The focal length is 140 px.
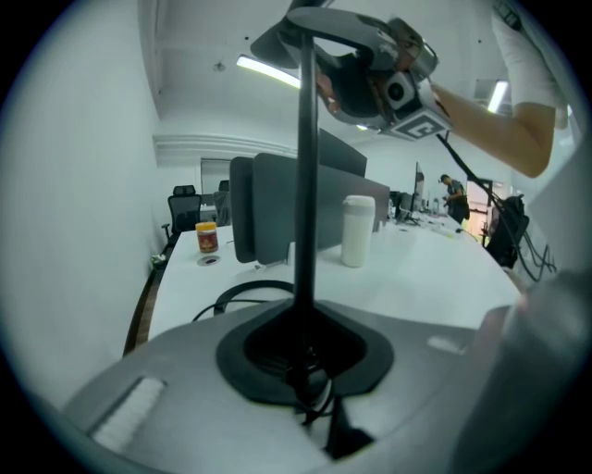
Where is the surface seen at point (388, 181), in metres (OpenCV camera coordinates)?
(2.915, -1.712, 3.820)

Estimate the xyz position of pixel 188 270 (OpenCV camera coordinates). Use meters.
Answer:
(-0.290, 0.094, 0.311)

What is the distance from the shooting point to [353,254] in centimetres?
33.9

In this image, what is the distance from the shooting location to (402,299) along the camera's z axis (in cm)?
21.6

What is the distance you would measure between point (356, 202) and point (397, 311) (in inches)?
9.40

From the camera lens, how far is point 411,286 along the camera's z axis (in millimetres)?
249

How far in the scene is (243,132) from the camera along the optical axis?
2766 mm

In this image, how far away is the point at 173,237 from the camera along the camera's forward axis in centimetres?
176.6

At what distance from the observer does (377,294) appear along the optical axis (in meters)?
0.238

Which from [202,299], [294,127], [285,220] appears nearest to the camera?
[202,299]

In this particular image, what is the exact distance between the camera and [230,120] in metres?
2.485

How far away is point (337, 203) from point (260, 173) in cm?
26.9

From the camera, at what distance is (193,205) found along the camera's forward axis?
202.2cm

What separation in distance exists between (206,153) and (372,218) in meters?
3.661

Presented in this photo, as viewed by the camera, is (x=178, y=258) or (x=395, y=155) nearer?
(x=178, y=258)

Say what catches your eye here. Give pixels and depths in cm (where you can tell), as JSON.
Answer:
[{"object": "thin pole", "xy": [302, 184]}, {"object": "grey stand", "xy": [277, 218], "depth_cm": 31.3}]

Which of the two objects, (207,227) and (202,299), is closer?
(202,299)

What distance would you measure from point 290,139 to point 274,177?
13.725ft
